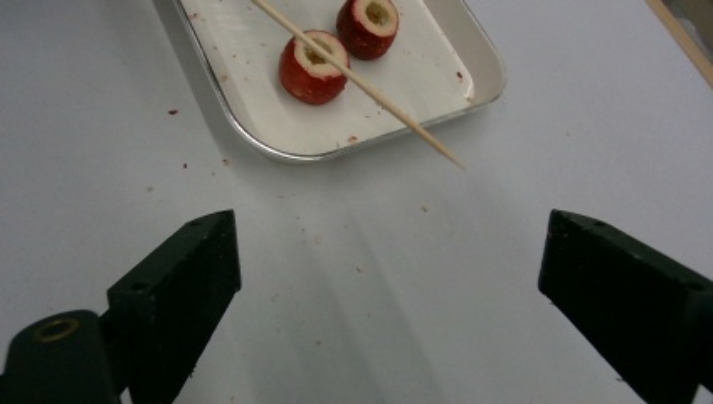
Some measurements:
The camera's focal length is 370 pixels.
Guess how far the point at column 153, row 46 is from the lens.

~0.156 m

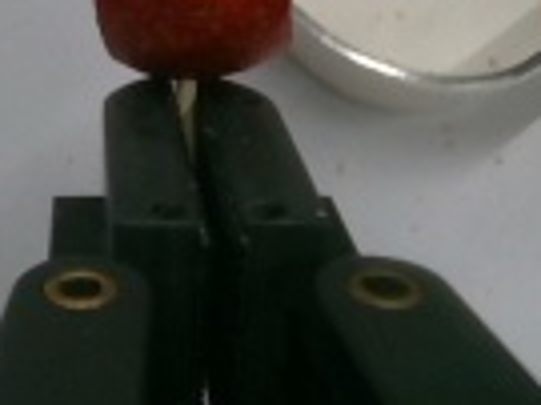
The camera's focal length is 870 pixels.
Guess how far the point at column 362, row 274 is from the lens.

~0.071 m

